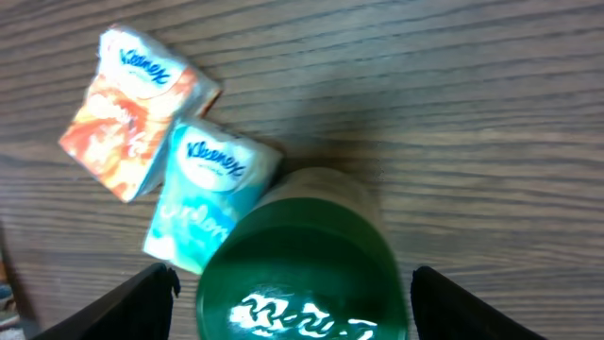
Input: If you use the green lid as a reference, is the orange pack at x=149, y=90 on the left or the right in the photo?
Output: Left
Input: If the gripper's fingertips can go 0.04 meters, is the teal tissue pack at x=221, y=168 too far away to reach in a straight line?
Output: Yes
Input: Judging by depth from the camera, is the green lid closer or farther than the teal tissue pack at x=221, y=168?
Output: Closer
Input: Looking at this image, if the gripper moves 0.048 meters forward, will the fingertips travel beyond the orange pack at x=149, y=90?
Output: No
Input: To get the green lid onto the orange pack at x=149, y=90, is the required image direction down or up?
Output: Up
